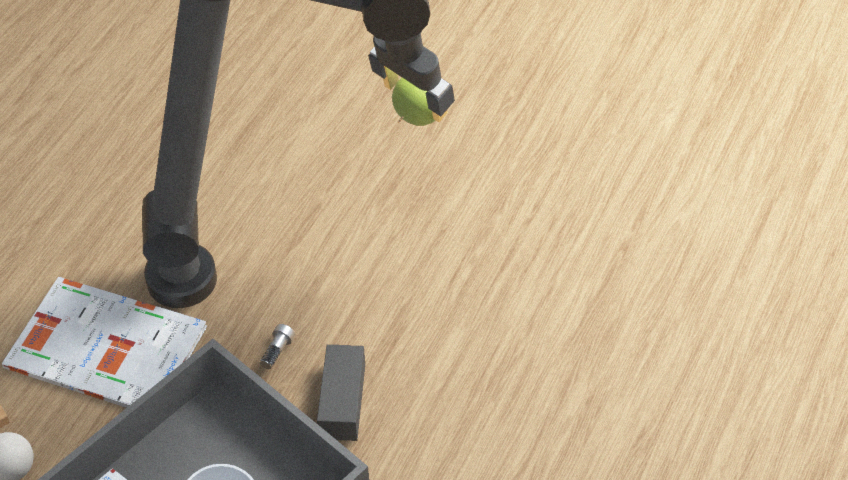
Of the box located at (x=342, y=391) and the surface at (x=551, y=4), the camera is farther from the surface at (x=551, y=4).
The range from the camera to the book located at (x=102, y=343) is 2.24 m.
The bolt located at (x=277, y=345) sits 2.21 m from the camera.
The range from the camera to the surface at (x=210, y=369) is 2.18 m.
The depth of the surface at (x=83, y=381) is 2.20 m.
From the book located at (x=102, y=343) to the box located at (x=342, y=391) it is 0.37 m.
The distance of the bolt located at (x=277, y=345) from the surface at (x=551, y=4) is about 0.84 m.
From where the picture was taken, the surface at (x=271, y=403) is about 2.12 m away.
